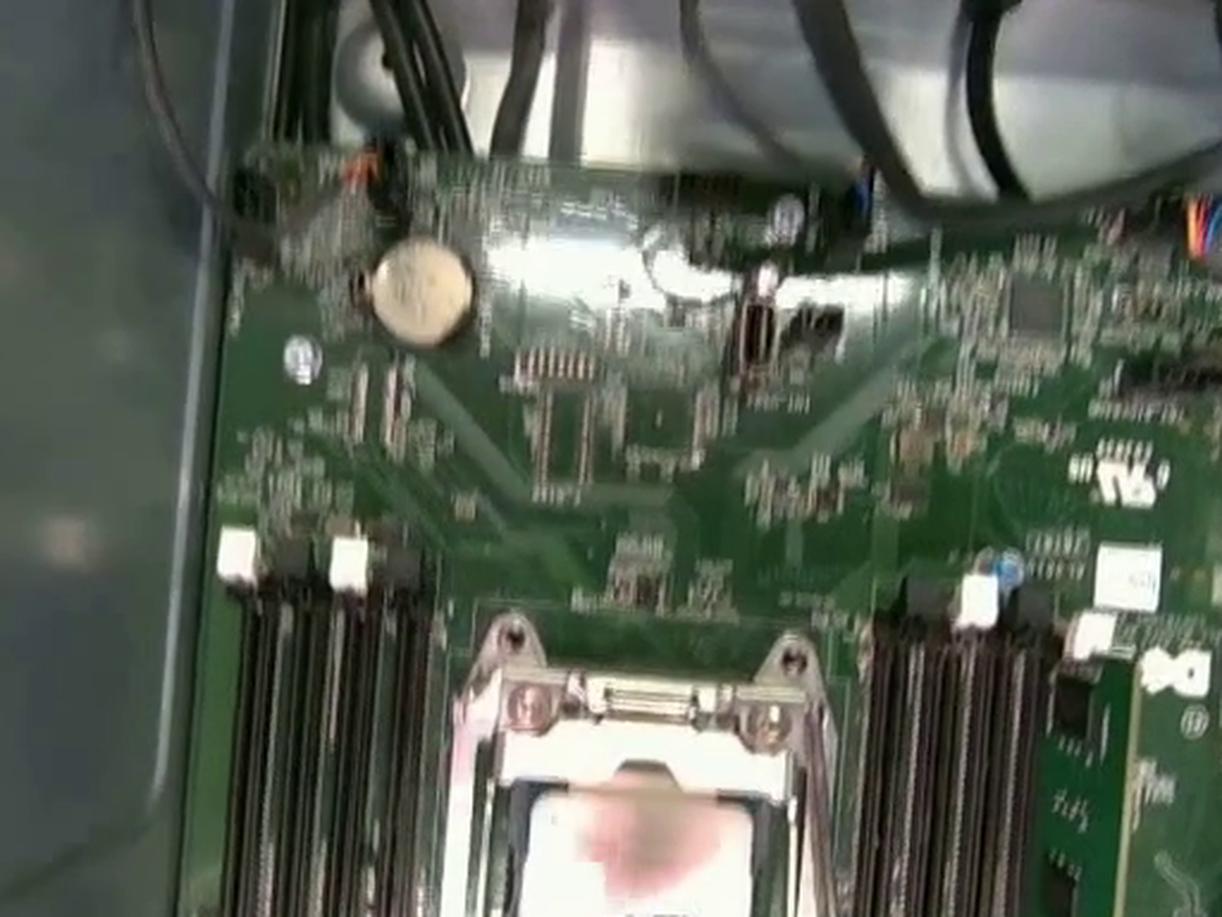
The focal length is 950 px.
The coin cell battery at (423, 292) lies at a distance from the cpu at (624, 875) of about 0.120 m.
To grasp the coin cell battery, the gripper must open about 0.022 m.
